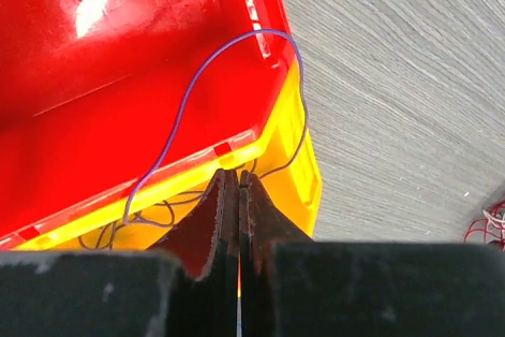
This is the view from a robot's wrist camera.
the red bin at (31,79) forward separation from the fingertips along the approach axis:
74 millimetres
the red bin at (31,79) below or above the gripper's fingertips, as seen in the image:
Above
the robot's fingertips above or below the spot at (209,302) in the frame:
Above
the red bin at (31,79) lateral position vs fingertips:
Left: 106 millimetres
